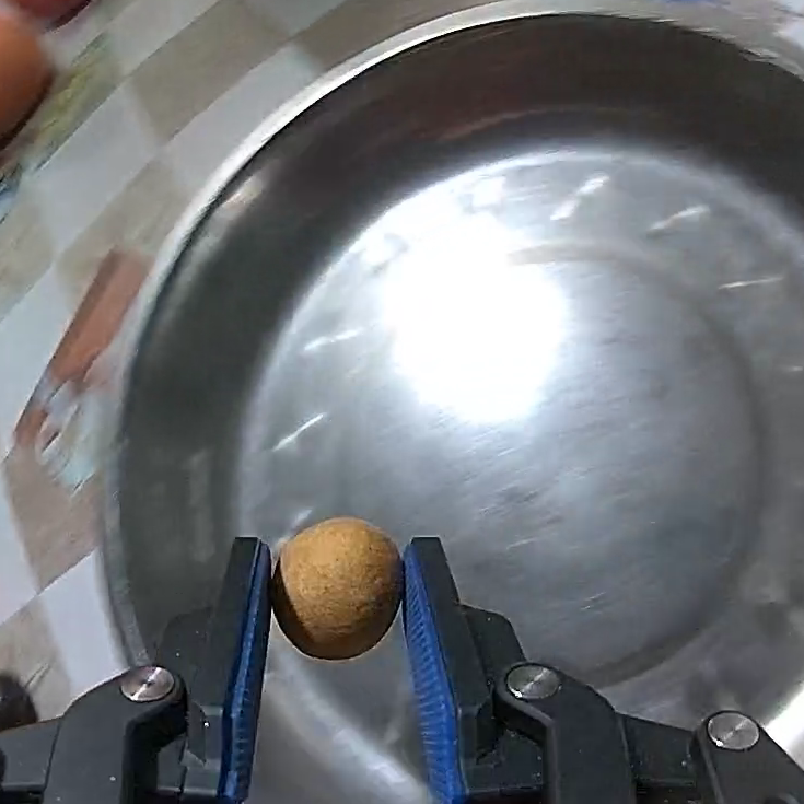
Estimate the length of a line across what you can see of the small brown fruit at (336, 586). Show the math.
Real size ≈ 2.5 cm
Edge pixels: (336, 519), (336, 659)
Size in the image = 659 - 519 = 140 px
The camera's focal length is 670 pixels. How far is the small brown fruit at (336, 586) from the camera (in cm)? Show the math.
Depth = focal length * real size / size in the image = 670 * 2.5 / 140 = 12.0 cm
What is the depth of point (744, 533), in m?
0.132
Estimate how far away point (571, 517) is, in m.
0.154
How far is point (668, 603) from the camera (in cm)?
13.7
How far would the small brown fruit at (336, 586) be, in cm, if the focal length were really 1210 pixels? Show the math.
Depth = focal length * real size / size in the image = 1210 * 2.5 / 140 = 21.6 cm
